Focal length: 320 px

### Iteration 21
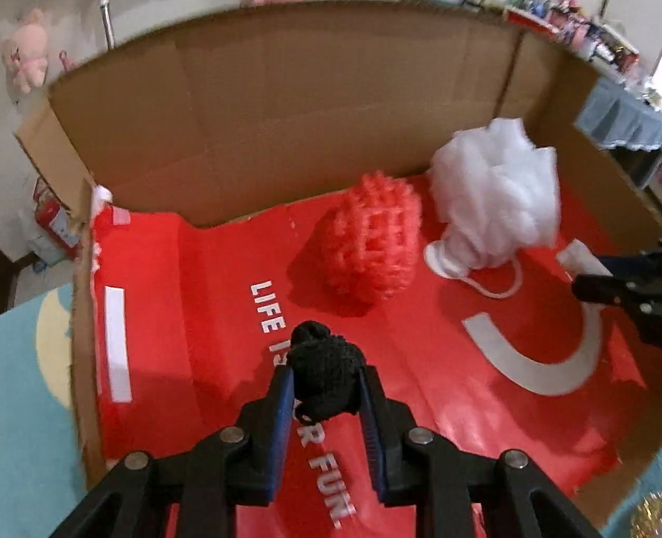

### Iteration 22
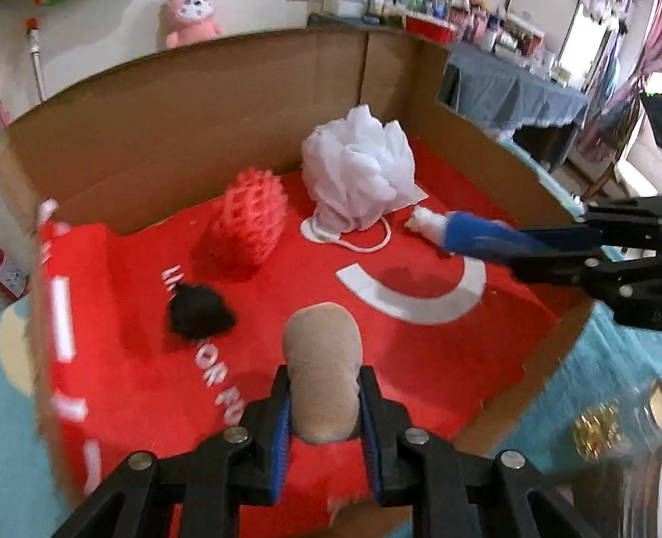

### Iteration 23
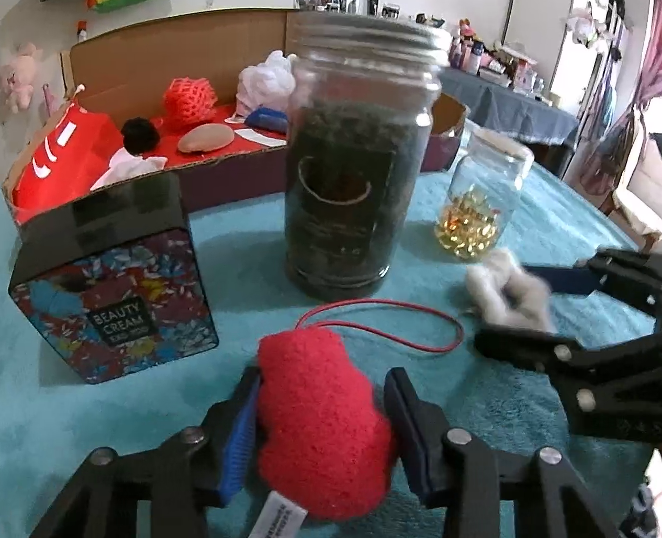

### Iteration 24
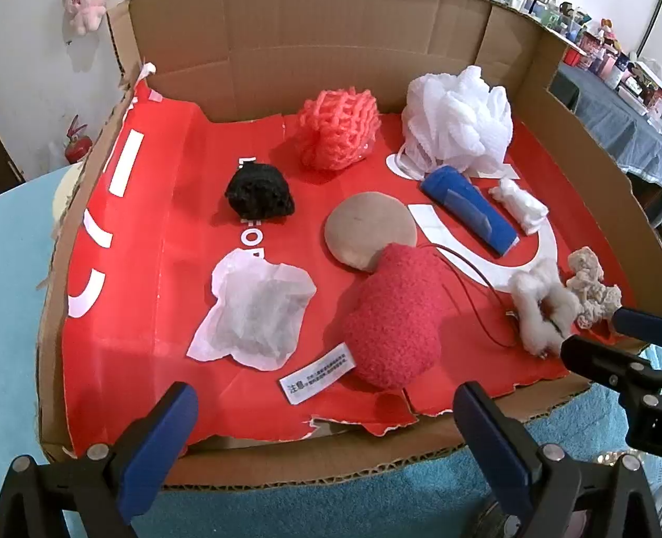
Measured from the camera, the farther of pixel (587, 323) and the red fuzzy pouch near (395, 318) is pixel (587, 323).
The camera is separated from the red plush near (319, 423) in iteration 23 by 87 mm.
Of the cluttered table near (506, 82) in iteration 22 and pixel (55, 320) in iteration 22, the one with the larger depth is the cluttered table near (506, 82) in iteration 22.
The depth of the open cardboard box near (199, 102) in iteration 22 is 191 mm.
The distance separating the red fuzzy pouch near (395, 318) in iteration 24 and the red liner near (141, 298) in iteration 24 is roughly 121 mm.
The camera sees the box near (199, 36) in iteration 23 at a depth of 296 mm.
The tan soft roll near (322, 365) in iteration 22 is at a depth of 99 mm.
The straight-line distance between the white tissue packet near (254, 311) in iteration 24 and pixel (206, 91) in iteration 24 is 191 mm.
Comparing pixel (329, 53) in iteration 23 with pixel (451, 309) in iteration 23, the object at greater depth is pixel (451, 309) in iteration 23.
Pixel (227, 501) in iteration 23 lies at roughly 60 mm from the camera.
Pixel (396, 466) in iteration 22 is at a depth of 67 mm.
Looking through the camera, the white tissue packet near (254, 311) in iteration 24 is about 148 mm away.
